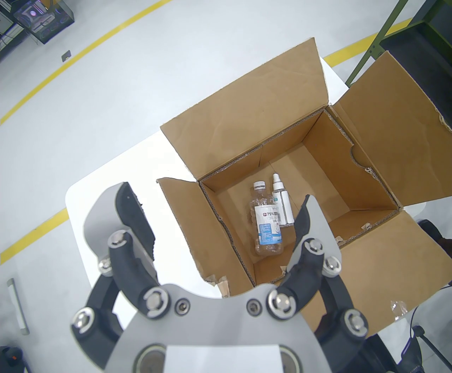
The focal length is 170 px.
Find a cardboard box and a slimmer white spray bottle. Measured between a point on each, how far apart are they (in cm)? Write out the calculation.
Cardboard box: pixel (371, 154), depth ≈ 28.7 cm
Slimmer white spray bottle: pixel (280, 193), depth ≈ 43.0 cm
Offset across the image ≈ 13.8 cm
Depth offset = 43.0 − 28.7 = 14.3 cm
Total distance = √(offset across the image² + depth offset²) = √(13.8² + 14.3²) = 19.9 cm
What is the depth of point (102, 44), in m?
1.524
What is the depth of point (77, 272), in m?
1.184
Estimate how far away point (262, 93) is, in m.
0.292
